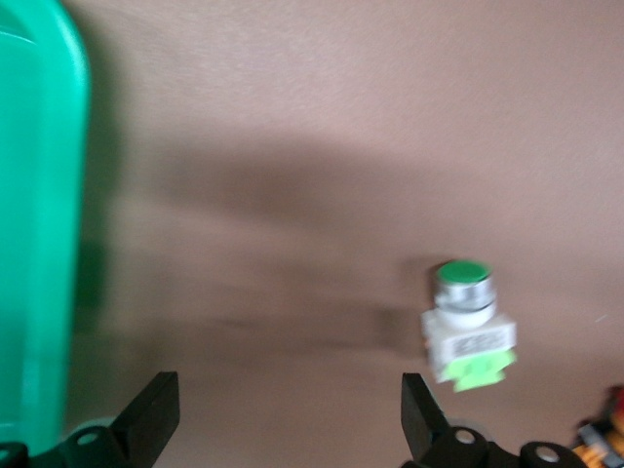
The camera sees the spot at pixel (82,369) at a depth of 20.0 centimetres.
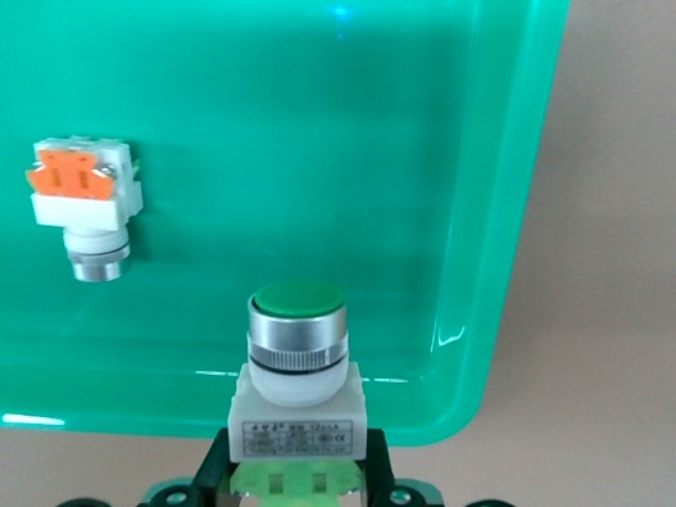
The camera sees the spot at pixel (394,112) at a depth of 21.9 centimetres.
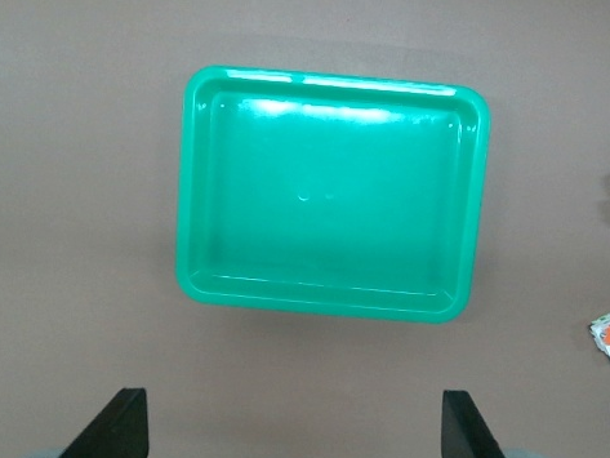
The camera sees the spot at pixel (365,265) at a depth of 58.6 centimetres.
